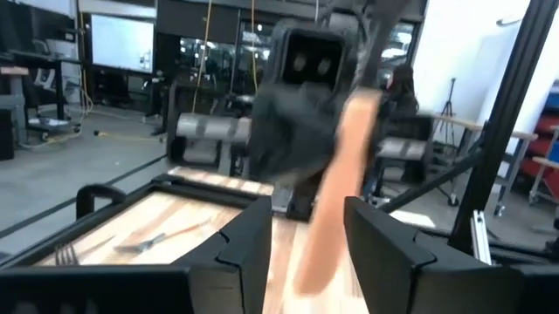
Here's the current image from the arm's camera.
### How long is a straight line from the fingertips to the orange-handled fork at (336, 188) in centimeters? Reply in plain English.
Around 2.1 cm to the orange-handled fork at (336, 188).

